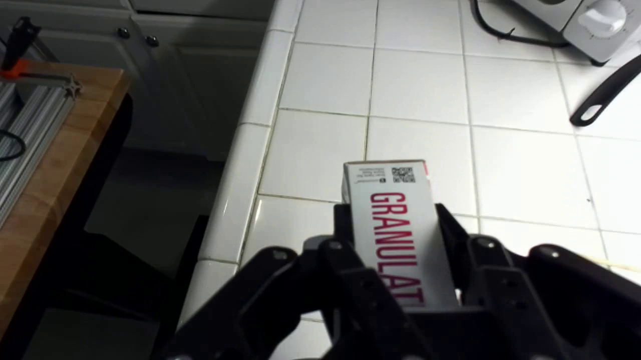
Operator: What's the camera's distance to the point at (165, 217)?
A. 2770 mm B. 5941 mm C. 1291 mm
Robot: C
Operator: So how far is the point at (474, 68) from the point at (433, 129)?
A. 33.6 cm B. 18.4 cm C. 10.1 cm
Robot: C
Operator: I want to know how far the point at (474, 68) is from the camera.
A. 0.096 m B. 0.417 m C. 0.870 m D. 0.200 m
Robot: B
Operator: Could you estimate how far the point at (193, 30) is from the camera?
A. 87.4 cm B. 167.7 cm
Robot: A
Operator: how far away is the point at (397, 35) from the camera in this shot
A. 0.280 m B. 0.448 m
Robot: B
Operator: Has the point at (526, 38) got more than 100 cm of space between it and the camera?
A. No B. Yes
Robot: A
